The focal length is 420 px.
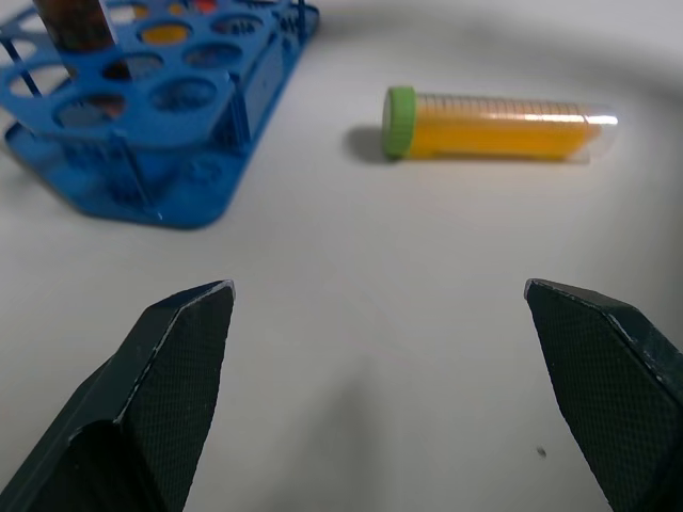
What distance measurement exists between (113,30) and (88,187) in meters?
0.078

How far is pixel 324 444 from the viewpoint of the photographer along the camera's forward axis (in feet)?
0.438

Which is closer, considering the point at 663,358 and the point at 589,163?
the point at 663,358

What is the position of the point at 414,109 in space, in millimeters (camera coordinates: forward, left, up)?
(208, -36, 73)

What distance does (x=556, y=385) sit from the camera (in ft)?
0.290

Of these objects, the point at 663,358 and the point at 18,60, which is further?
the point at 18,60

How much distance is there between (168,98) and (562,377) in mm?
188

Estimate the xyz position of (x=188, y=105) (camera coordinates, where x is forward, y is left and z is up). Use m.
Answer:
(0.191, 0.070, 0.069)

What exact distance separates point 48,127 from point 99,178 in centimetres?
4.1

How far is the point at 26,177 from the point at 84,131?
0.273 feet

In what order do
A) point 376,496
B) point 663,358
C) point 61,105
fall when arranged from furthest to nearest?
point 61,105 > point 376,496 > point 663,358

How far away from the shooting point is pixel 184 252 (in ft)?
0.619

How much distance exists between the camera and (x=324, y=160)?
233mm

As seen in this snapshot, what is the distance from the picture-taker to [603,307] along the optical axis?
0.242 ft

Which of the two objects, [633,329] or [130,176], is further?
[130,176]

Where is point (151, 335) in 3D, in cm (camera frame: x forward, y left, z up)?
(6.8, 3.1, -1.3)

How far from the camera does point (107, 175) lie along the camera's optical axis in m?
0.201

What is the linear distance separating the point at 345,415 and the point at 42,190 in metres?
0.189

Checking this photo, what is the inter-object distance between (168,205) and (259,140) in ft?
0.233

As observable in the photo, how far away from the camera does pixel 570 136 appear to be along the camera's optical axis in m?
0.216

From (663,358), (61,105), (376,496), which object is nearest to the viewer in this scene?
(663,358)

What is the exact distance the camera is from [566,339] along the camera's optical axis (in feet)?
0.278

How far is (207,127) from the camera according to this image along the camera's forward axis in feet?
0.552
